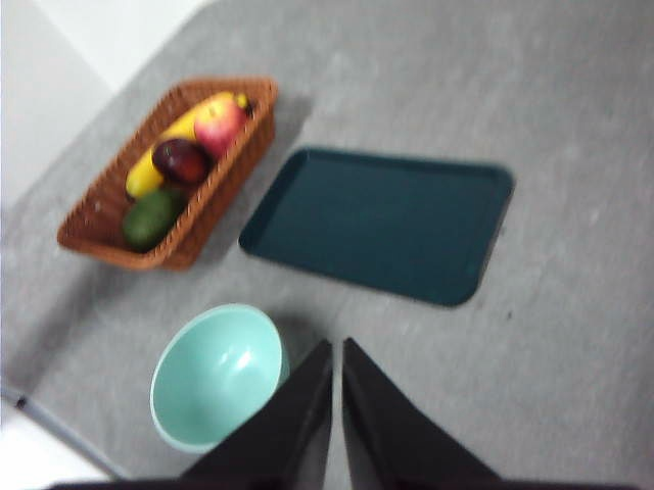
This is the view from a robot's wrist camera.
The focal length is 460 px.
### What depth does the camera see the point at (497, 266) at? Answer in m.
Around 0.403m.

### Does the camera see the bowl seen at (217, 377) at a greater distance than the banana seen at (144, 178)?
No

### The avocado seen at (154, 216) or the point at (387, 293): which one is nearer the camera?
Should be the point at (387, 293).

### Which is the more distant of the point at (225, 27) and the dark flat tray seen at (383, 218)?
The point at (225, 27) is farther.

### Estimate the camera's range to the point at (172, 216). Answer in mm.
That's 519mm.

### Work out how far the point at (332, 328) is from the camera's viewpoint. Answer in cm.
Its depth is about 42.5cm.

